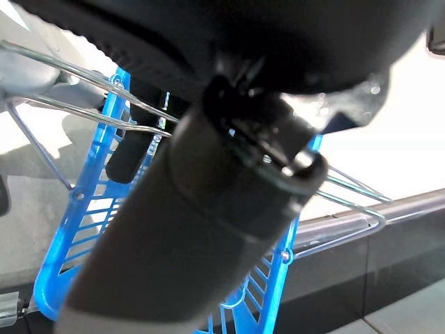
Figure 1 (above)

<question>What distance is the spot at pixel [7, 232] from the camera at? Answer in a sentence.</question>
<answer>I'd say 454 mm.</answer>
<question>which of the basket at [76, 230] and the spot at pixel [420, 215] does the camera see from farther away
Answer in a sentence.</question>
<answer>I think the spot at pixel [420, 215].</answer>
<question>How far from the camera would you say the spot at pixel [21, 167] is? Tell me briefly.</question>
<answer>Around 450 mm.</answer>
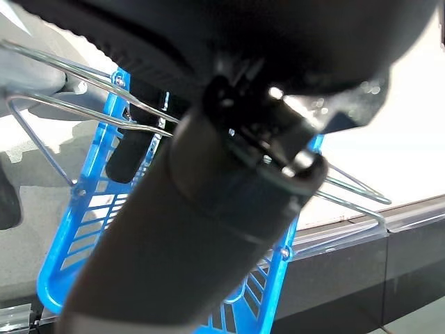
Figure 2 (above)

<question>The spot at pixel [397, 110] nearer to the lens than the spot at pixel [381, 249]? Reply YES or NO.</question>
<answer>NO.</answer>
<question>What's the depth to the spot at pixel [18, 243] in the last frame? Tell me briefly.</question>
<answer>Looks like 456 mm.</answer>
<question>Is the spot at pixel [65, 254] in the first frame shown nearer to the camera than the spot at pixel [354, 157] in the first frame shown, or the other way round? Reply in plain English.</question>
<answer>The spot at pixel [65, 254] in the first frame shown, by the look of it.</answer>
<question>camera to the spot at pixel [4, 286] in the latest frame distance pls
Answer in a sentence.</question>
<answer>That's 451 mm.</answer>
